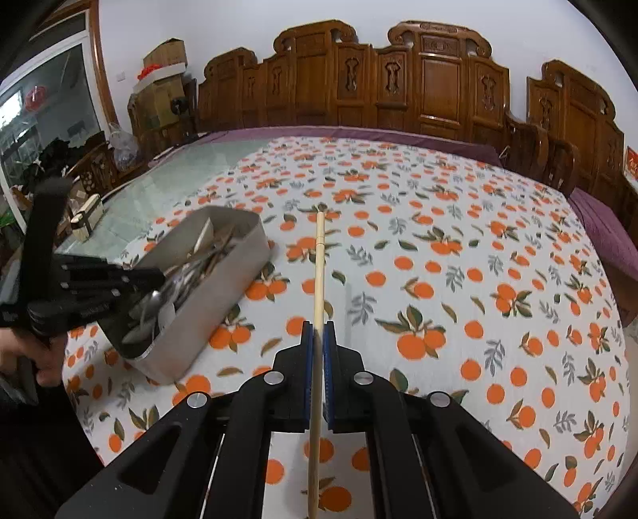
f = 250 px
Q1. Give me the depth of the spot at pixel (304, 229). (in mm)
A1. 324

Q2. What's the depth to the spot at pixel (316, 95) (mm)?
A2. 1122

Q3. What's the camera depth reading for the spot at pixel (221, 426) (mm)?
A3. 65

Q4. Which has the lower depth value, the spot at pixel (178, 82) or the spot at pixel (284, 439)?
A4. spot at pixel (284, 439)

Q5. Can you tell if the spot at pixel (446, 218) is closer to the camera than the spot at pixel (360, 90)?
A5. yes

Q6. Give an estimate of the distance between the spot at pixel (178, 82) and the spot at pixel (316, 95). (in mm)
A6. 1273

